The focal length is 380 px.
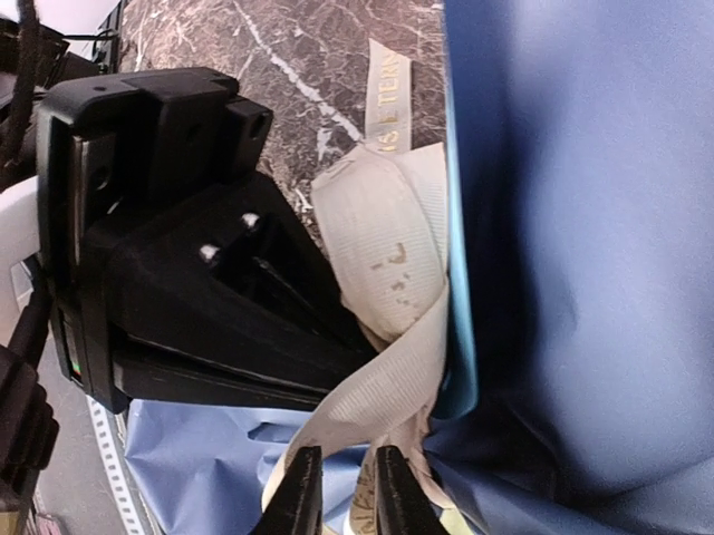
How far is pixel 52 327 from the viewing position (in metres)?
0.089

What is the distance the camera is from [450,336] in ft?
0.312

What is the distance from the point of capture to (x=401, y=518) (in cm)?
6.1

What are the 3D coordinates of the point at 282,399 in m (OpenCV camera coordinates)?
(-0.016, 0.033, 0.092)

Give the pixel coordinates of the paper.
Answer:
(580, 223)

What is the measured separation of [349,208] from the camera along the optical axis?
0.297 ft

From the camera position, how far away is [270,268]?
117mm

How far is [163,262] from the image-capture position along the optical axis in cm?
7.4

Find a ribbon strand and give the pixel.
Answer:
[379, 234]

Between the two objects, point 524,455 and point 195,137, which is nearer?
point 195,137

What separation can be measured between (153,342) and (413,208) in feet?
0.221

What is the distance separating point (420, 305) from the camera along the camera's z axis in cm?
8.8

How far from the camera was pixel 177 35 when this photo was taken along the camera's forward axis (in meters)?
0.309

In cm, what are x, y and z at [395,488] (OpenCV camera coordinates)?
(1.0, 4.6, 7.1)

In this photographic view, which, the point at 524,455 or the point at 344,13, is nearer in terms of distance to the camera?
the point at 524,455

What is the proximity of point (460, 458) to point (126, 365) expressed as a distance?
0.115 metres

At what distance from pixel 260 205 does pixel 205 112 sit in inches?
1.30

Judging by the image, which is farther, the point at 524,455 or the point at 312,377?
the point at 524,455
